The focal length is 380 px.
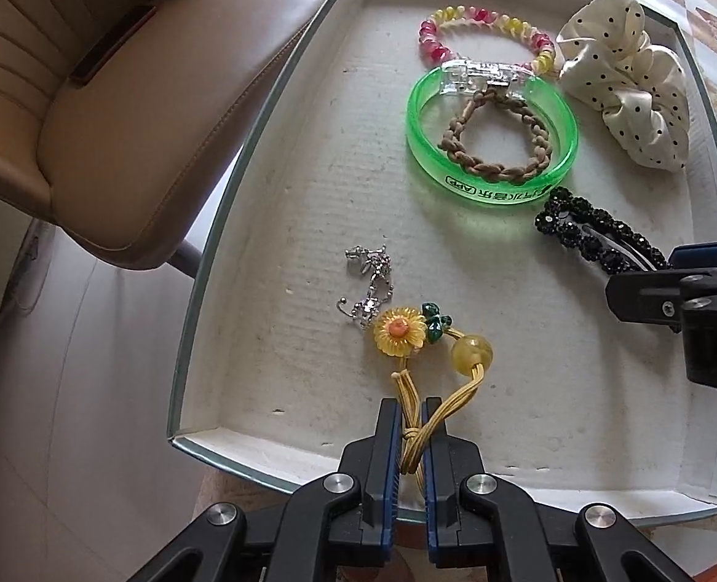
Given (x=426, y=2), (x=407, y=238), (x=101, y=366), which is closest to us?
(x=407, y=238)

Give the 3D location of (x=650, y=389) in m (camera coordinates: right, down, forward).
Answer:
(0.121, 0.041, 0.120)

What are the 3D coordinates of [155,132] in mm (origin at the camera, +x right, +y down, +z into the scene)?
(-218, -167, 335)

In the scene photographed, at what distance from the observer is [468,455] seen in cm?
8.9

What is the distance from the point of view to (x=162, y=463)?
0.696 m

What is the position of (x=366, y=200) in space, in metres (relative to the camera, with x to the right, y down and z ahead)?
(0.003, -0.037, 0.151)

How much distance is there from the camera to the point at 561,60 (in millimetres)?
162

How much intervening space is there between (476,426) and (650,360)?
8.3 centimetres

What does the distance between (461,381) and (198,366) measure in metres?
0.093

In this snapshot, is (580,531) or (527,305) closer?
(580,531)

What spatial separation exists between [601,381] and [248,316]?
141 millimetres

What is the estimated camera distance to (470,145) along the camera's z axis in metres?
0.152

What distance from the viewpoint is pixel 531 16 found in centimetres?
17.3

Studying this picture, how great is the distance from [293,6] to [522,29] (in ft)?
1.132

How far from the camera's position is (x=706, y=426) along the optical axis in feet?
0.333

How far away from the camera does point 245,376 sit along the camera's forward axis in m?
0.139

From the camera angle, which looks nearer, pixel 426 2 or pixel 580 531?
pixel 580 531

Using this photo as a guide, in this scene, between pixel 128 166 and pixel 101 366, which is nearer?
pixel 128 166

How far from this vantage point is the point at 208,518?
6.6 centimetres

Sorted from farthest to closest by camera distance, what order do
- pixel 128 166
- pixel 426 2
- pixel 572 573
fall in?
pixel 128 166 > pixel 426 2 > pixel 572 573

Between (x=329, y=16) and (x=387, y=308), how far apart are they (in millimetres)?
146

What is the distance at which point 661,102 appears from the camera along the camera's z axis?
0.128m

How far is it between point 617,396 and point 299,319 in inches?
5.17
